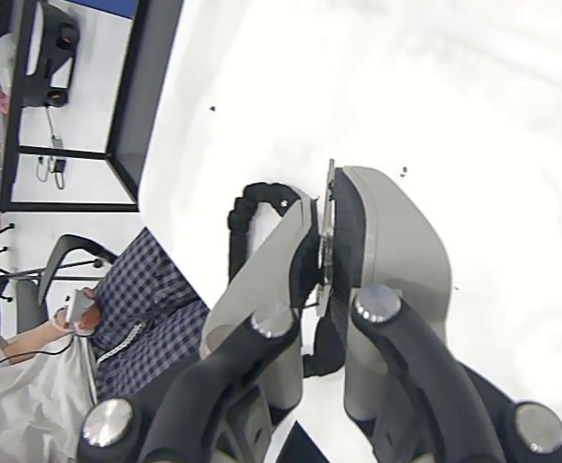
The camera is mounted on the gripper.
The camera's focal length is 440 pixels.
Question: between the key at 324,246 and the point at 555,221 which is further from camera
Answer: The point at 555,221, by depth.

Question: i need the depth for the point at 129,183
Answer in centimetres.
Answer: 130.1 centimetres from the camera.

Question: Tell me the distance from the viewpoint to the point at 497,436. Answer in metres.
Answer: 0.072 metres, roughly.

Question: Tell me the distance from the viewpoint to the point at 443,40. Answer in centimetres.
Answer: It's 32.6 centimetres away.

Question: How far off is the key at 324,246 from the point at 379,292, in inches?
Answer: The distance is about 1.2 inches.

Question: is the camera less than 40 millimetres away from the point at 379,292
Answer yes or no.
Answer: no

